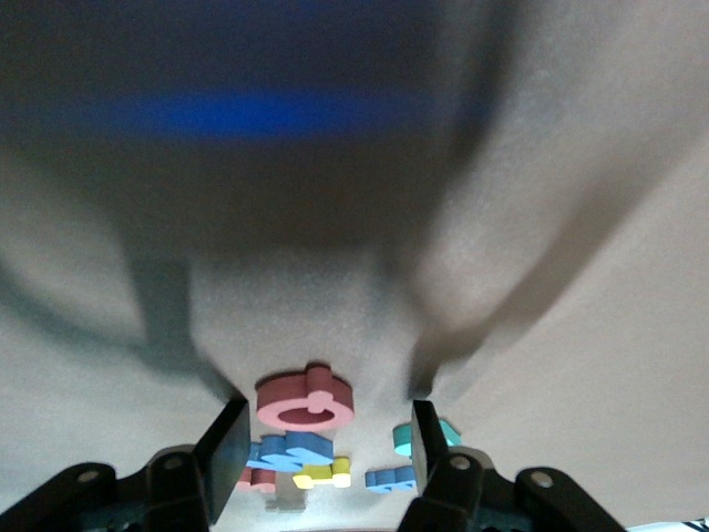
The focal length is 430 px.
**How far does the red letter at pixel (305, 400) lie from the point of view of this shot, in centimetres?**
13.1 centimetres

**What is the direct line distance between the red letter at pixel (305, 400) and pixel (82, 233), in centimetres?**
7.8 centimetres

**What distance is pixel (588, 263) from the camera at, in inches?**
3.7 inches

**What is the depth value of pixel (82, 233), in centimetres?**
7.9 centimetres

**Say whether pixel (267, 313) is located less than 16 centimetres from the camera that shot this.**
yes

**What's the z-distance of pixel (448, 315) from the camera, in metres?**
0.109 metres

